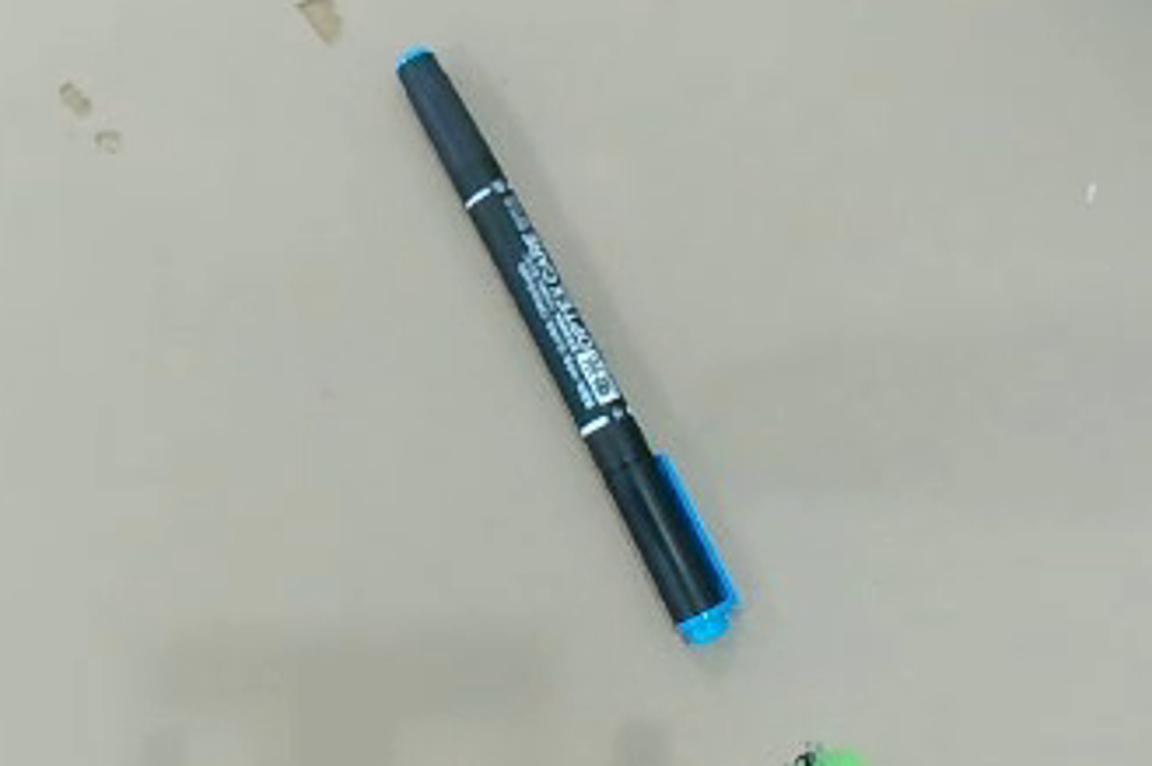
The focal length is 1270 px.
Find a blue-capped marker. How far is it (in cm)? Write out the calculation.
Location: (642, 477)
Opposite edges: (424, 52), (720, 635)
Apparent span = √((720 − 424)² + (635 − 52)²) = 654 px
Actual span ≈ 13.1 cm
Distance = focal length × actual span / apparent span = 1270 × 13.1 / 654 = 25.4 cm
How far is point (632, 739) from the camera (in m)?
0.240
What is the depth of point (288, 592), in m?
0.253
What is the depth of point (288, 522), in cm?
25.4
